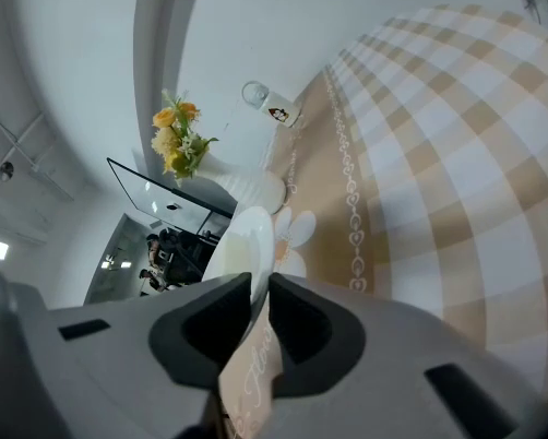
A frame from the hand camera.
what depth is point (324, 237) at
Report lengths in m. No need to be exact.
roughly 0.22 metres
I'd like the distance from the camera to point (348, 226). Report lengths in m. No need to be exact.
roughly 0.19 metres
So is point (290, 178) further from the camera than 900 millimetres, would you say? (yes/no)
no
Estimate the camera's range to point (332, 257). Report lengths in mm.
roughly 198 millimetres
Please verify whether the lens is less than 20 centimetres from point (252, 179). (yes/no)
no
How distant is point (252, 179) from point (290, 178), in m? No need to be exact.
roughly 0.11 metres
